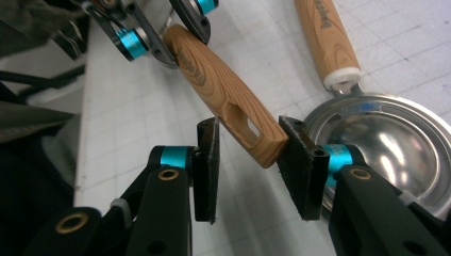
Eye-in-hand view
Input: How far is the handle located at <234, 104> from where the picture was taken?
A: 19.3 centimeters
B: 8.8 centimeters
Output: B
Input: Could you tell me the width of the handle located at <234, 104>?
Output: 1.7 centimeters
